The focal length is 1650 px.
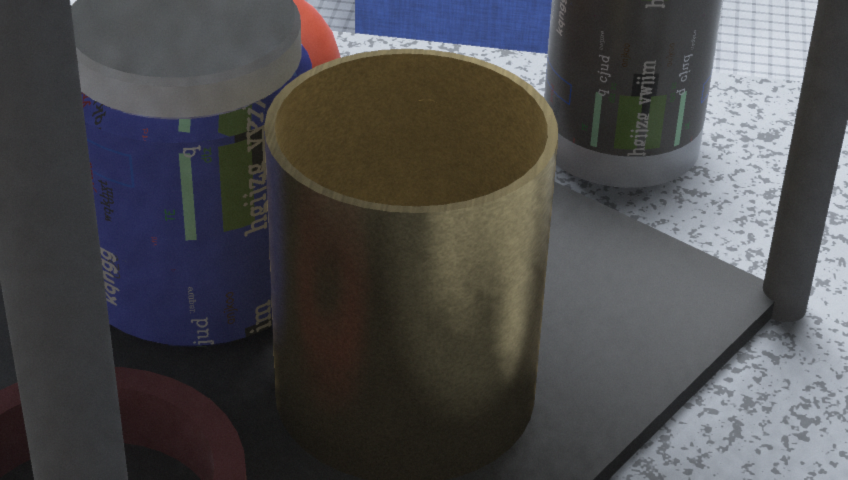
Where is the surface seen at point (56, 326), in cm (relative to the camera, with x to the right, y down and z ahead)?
(-6.0, 1.4, 27.2)

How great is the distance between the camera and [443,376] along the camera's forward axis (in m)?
0.487

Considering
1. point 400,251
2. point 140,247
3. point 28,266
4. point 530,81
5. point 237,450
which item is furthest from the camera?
point 530,81

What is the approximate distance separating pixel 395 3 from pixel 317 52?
1.220m

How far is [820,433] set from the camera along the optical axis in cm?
54.6

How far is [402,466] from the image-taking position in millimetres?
508

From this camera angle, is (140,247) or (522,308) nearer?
(522,308)

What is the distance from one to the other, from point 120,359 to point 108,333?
0.277m

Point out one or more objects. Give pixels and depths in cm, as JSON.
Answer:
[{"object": "jar", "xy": [184, 158], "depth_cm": 50.6}]

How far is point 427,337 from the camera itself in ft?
1.562

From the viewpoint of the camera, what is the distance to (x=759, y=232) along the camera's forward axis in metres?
0.632

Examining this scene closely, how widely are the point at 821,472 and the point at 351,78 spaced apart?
196 mm

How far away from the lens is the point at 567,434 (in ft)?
1.744

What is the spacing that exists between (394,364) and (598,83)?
0.622 feet

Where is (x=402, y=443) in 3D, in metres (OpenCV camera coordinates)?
(-0.007, 0.062, 0.502)

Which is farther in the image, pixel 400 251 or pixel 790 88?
pixel 790 88

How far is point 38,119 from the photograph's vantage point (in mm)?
248

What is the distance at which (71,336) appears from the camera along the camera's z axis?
27.4 centimetres
